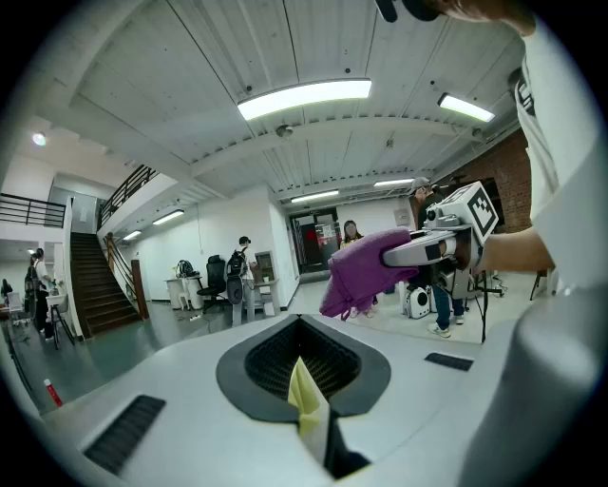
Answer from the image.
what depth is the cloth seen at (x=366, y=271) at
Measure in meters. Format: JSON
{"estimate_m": 0.17}

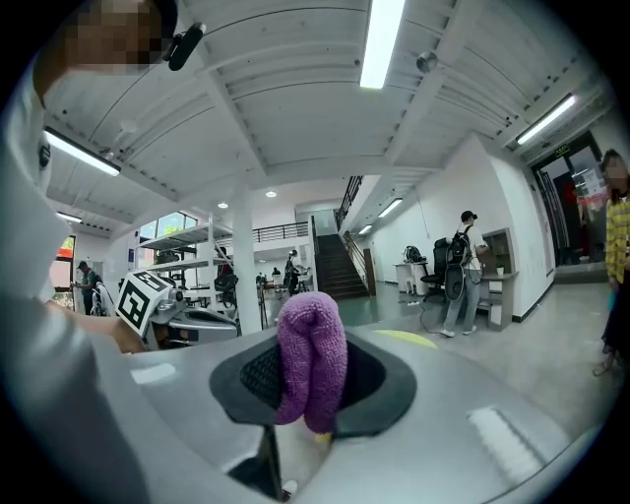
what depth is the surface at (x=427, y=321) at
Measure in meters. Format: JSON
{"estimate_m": 1.85}

